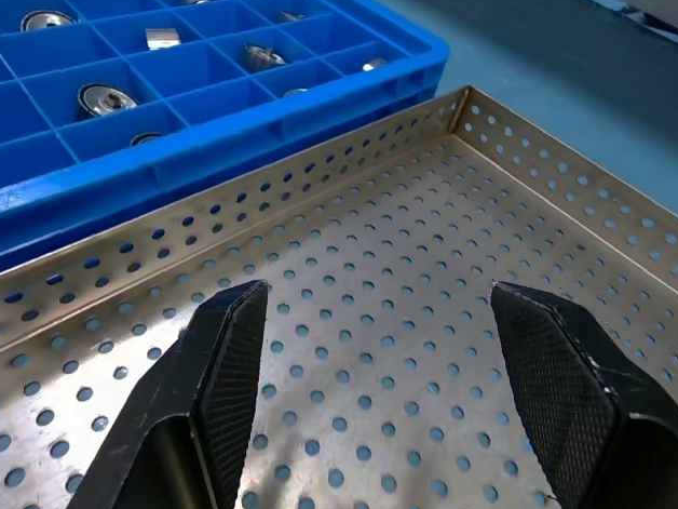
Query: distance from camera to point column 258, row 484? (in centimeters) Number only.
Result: 15.7
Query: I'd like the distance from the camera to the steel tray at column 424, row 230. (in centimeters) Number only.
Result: 25.5
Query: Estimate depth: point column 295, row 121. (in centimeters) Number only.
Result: 22.4
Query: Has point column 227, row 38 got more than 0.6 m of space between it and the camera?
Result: no
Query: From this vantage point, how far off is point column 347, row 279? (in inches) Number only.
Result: 8.8
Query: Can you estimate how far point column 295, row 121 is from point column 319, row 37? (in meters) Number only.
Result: 0.155
